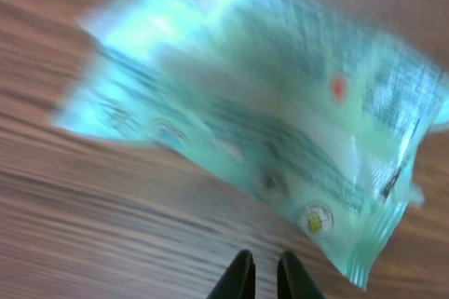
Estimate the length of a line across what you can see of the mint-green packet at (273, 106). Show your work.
Real size ≈ 14.6 cm
Edge pixels: (97, 12), (410, 179)
Apparent size = √((410 − 97)² + (179 − 12)²) = 355 px
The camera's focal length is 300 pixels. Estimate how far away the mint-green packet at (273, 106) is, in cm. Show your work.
Depth = focal length × real size / apparent size = 300 × 14.6 / 355 = 12.3 cm
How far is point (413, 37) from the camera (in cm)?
12.0
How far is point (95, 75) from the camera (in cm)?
12.2
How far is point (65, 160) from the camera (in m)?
0.13
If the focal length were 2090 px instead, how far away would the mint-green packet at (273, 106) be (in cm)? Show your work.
Depth = focal length × real size / apparent size = 2090 × 14.6 / 355 = 86.0 cm
